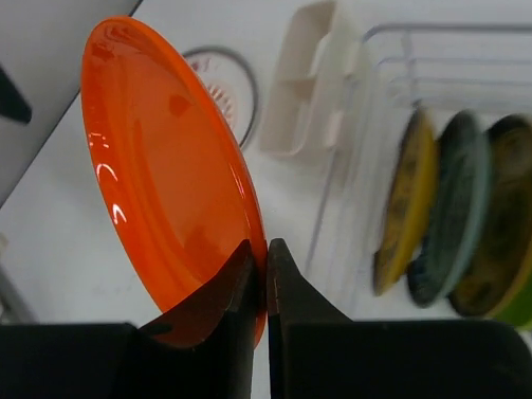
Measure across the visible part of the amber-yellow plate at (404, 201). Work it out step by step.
True size: about 11.8 cm
Opposite edges: (390, 286), (429, 117)
Size in pixels = sqrt((429 - 390)^2 + (286 - 117)^2) = 173 px
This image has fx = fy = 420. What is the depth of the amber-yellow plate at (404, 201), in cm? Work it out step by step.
Depth = focal length * true size / size in pixels = 420 * 11.8 / 173 = 28.6 cm
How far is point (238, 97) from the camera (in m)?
0.503
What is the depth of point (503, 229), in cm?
25.9
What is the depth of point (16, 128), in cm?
67.0
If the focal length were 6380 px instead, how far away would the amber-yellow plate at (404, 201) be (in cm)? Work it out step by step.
Depth = focal length * true size / size in pixels = 6380 * 11.8 / 173 = 435.2 cm
